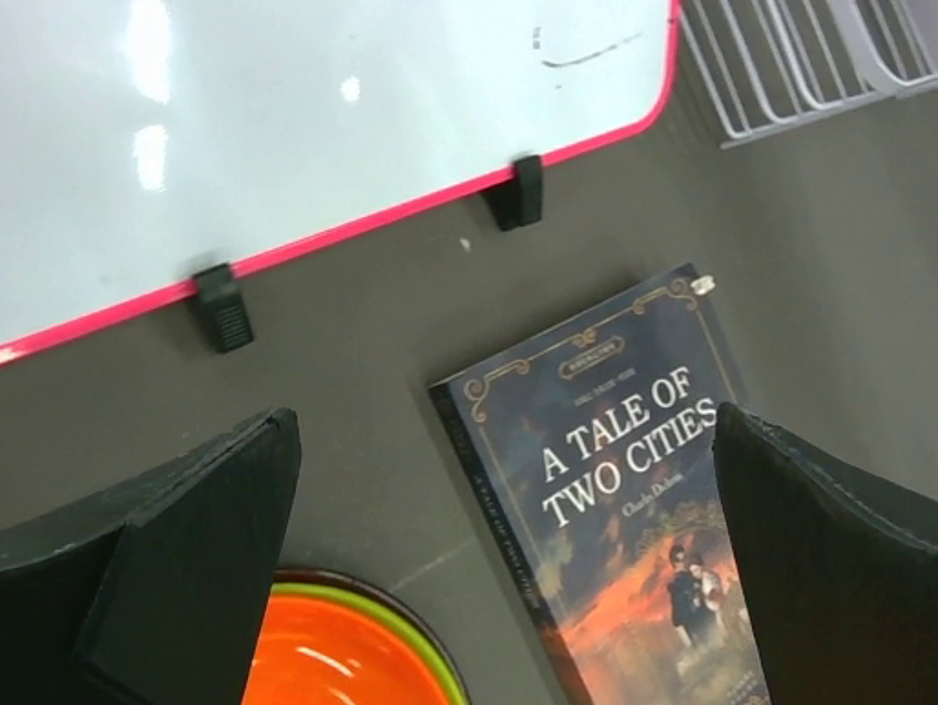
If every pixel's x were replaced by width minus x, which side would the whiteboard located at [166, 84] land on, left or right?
Right.
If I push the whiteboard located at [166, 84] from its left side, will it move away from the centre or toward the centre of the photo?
Toward the centre.
